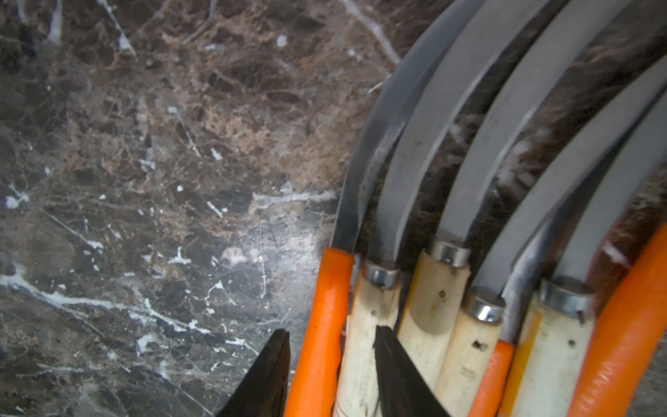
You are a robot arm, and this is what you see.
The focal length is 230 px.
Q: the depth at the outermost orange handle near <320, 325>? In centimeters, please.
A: I'd say 12.1cm.
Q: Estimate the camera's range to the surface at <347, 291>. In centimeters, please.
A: It's 11.9cm away.
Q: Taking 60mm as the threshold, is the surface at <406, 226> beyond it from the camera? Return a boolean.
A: true
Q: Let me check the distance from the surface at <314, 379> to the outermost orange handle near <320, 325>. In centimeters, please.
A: 3.1cm or so.
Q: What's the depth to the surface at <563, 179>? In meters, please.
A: 0.088m or so.
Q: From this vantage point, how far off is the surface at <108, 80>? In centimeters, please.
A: Looks like 11.1cm.
